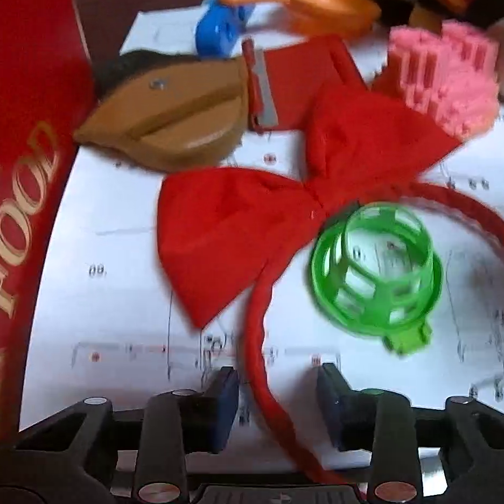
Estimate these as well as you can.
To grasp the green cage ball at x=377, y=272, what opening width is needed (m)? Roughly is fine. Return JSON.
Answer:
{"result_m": 0.07}
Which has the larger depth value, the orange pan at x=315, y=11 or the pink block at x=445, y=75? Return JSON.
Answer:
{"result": "orange pan"}
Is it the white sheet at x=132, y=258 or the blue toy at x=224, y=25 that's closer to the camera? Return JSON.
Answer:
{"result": "white sheet"}
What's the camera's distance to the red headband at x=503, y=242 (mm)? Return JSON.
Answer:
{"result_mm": 194}
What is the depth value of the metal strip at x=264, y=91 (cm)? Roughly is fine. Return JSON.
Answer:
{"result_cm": 25}
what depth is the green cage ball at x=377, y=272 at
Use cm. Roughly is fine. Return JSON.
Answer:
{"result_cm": 19}
